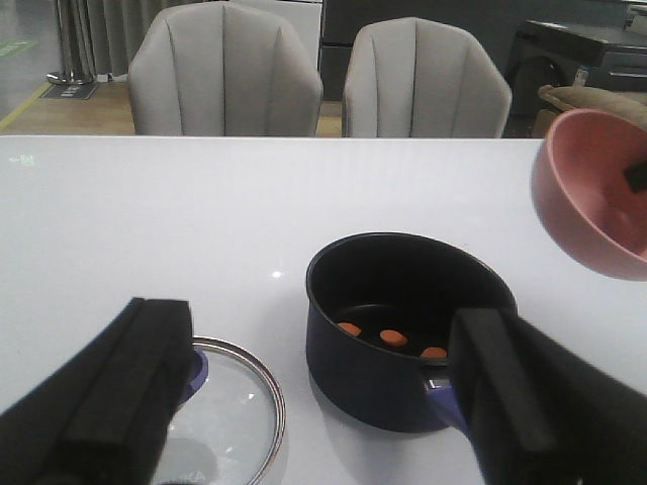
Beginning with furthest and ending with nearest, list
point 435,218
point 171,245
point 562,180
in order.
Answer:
point 435,218, point 171,245, point 562,180

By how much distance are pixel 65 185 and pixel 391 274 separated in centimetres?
47.5

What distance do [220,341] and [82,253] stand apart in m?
0.22

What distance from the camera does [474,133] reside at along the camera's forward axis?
4.507 feet

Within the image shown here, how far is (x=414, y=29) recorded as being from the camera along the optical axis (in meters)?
1.36

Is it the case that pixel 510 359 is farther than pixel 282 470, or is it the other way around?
pixel 282 470

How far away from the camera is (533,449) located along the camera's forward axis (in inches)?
2.95

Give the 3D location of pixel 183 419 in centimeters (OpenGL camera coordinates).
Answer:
(-10.7, -15.2, -38.0)

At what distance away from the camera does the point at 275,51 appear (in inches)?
49.40

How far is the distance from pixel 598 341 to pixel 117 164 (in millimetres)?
672

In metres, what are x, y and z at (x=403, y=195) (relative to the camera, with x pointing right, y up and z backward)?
(0.121, 0.037, -0.754)

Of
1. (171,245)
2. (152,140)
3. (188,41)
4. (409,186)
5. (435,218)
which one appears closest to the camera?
(171,245)

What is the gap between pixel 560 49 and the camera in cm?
198.9

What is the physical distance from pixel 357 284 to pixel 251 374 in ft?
0.44

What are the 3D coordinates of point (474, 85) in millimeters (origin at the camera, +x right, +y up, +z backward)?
(406, 364, -1346)

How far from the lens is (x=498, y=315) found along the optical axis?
0.341 feet

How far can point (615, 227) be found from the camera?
1.220 feet

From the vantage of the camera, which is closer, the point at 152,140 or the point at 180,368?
the point at 180,368

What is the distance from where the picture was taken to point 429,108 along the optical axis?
1.39m

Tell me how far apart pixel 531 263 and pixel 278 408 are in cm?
38.0

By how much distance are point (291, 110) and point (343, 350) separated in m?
0.99

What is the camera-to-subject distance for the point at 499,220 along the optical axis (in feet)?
2.33

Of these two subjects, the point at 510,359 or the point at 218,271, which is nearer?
the point at 510,359
